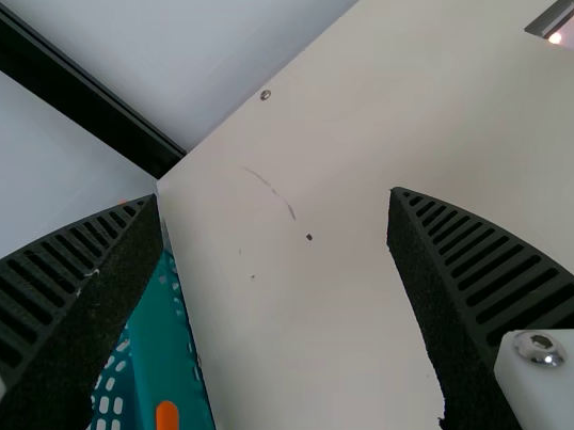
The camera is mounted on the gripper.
The depth at point (14, 224) is fifty-three centimetres.
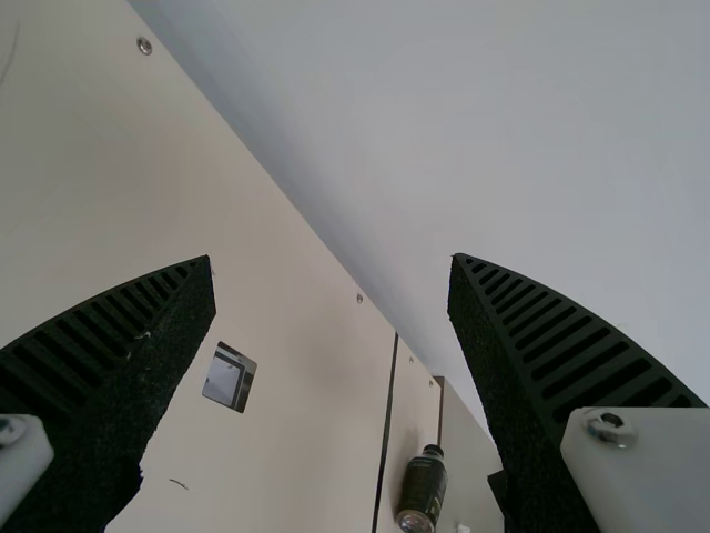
The depth at point (271, 180) is fifty centimetres.
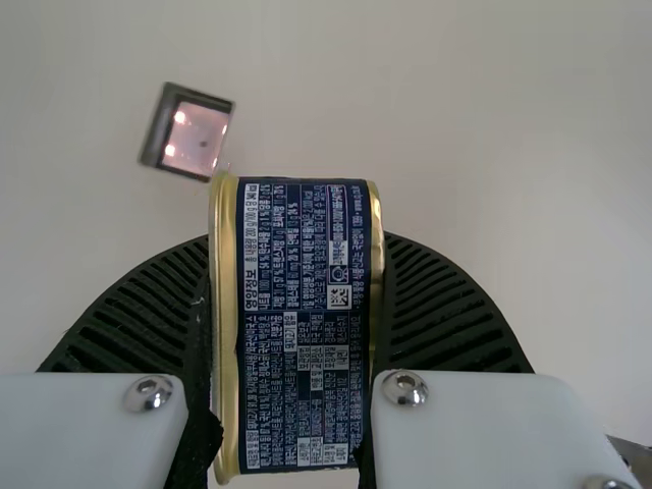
The depth at point (372, 124) is twenty-nine centimetres.
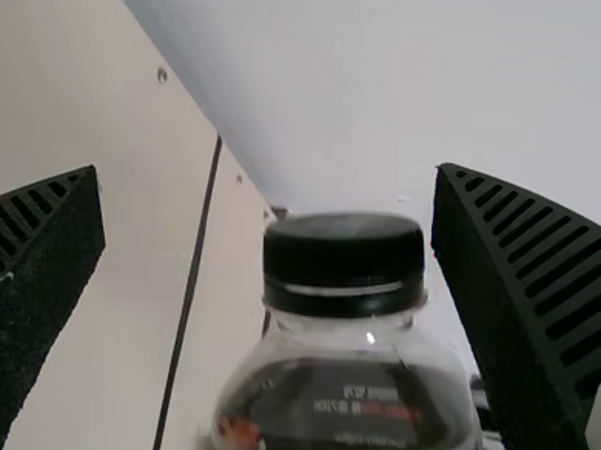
The depth at point (34, 426) is forty-six centimetres.
